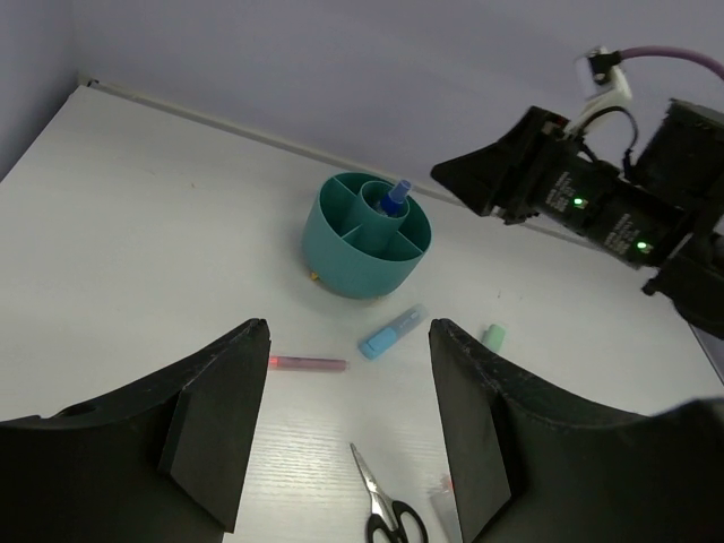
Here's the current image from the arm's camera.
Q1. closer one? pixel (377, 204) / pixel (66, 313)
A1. pixel (66, 313)

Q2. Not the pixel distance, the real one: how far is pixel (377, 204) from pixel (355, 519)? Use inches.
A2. 13.1 inches

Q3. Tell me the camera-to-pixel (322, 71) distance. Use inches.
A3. 25.4 inches

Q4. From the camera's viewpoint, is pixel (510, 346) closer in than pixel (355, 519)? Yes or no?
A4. no

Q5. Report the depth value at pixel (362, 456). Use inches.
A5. 17.3 inches

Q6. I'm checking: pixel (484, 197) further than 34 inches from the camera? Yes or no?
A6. no

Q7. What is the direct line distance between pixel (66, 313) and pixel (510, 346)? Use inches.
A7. 21.0 inches

